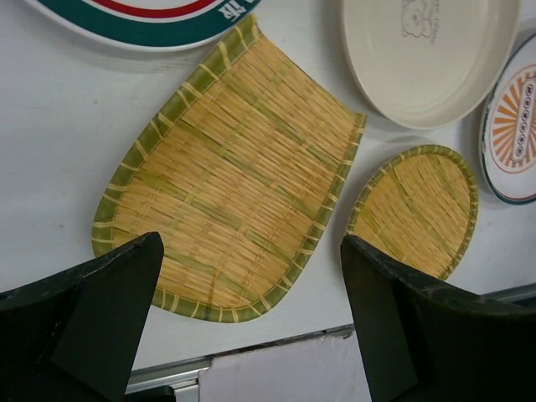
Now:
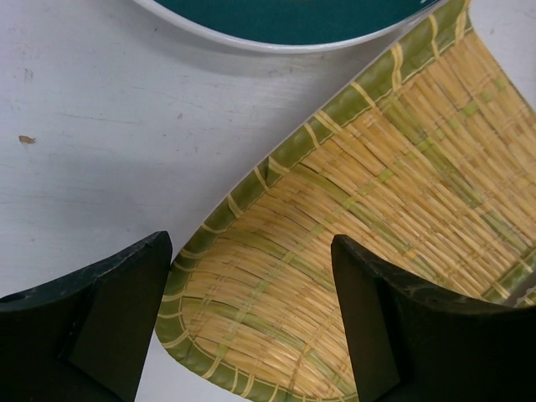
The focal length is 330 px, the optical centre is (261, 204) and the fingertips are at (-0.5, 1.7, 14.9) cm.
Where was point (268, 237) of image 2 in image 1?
[170, 181]
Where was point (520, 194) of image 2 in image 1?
[323, 131]
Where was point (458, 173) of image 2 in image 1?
[284, 122]
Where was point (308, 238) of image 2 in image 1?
[200, 181]
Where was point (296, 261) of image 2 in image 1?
[195, 202]
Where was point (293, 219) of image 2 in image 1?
[186, 166]
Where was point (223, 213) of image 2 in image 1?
[134, 154]
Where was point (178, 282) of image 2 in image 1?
[108, 211]
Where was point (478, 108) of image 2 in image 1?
[281, 79]
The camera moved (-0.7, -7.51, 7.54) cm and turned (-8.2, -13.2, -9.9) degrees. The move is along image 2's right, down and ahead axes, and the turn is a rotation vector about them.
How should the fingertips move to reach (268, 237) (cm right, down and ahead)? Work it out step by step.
Same point in image 1: (170, 181)
Lens distortion: small
Without the rotation = (170, 181) rotated by (8.2, 13.2, 9.9) degrees = (256, 126)
Shift in y = 126 − 237 = -111 px
Pixels from centre = 126 − 204 = -78 px
Depth = (focal length × move down − pixels from centre × move ahead) / shift = (330 × (-7.51) − (-78) × 7.54) / (-111) = (-2478.3 − (-588.12)) / (-111) = -1890.18 / (-111) = 17.0 cm
Right of the camera = (x − centre x) × depth / focal length = (268 − 261) × 17.0 / 330 = 0.4 cm
Down from the camera = (y − centre y) × depth / focal length = (237 − 204) × 17.0 / 330 = 1.7 cm
From the fingertips = (right, down, depth) − fingertips = (0.4, 1.7, 17.0) − (-0.5, 1.7, 14.9) = (0.9, 0.0, 2.1) cm
Between the fingers? maybe
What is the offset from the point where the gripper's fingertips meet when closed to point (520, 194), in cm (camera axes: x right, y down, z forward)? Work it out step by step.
Same point in image 1: (323, 131)
Lens distortion: small
Without the rotation = (323, 131) rotated by (8.2, 13.2, 9.9) degrees = (429, 92)
Shift in y = 92 − 194 = -102 px
Pixels from centre = 92 − 204 = -112 px
Depth = (focal length × move down − pixels from centre × move ahead) / shift = (330 × (-7.51) − (-112) × 7.54) / (-102) = (-2478.3 − (-844.48)) / (-102) = -1633.82 / (-102) = 16.0 cm
Right of the camera ≈ 12.7 cm
Down from the camera ≈ -0.5 cm
From the fingertips = (right, down, depth) − fingertips = (12.7, -0.5, 16.0) − (-0.5, 1.7, 14.9) = (13.2, -2.2, 1.1) cm
Between the fingers? no
